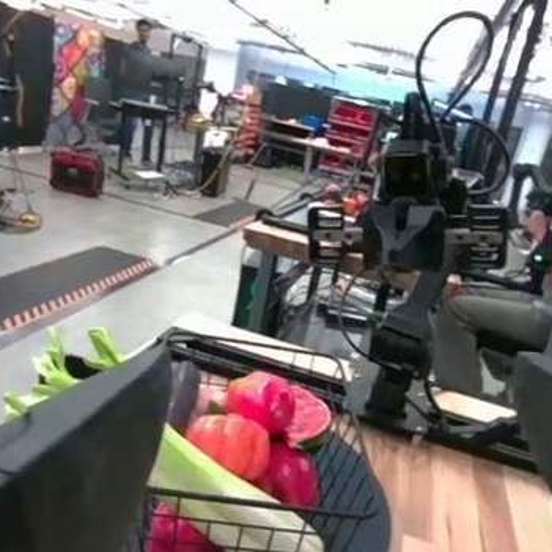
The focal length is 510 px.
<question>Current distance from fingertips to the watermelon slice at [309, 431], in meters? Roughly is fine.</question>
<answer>0.44</answer>
